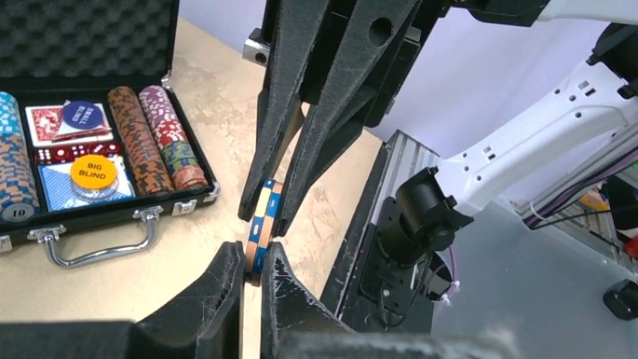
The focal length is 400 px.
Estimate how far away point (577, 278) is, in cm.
72.1
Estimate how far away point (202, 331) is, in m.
0.073
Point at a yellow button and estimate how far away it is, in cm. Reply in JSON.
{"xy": [94, 171], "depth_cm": 45.7}
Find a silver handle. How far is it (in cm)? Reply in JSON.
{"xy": [47, 235], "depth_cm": 40.0}
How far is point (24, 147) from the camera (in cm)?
44.3
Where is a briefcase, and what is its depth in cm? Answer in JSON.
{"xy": [61, 154], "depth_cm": 46.7}
